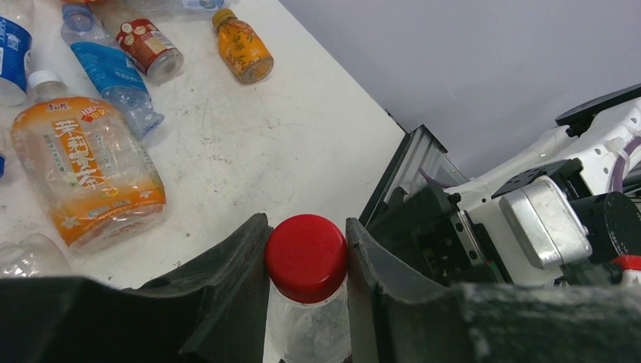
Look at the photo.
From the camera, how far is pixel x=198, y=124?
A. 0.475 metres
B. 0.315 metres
A.
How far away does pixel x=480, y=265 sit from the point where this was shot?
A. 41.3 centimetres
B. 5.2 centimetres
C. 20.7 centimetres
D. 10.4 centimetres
C.
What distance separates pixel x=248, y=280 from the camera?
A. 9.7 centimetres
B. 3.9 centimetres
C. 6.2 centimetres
A.
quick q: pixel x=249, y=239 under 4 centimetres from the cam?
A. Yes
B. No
B.
